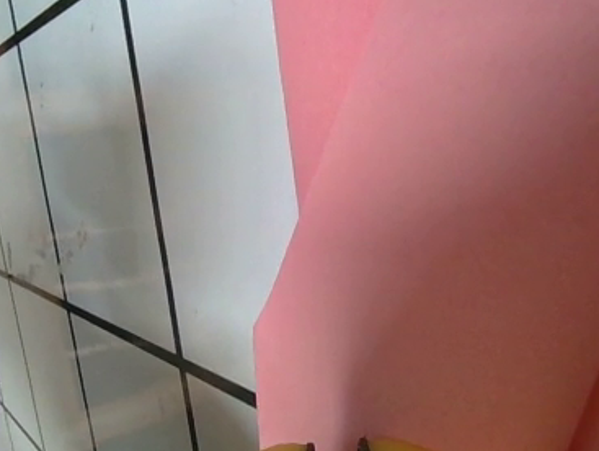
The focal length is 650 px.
* **distance camera to the paper seen at (536, 162) (inches):** 2.7
* **camera range to the surface at (403, 350) (inches):** 3.4
* **depth at the surface at (22, 87) (inches):** 9.6
* **depth excess of the surface at (2, 396) over the surface at (33, 165) (inches):** 6.8
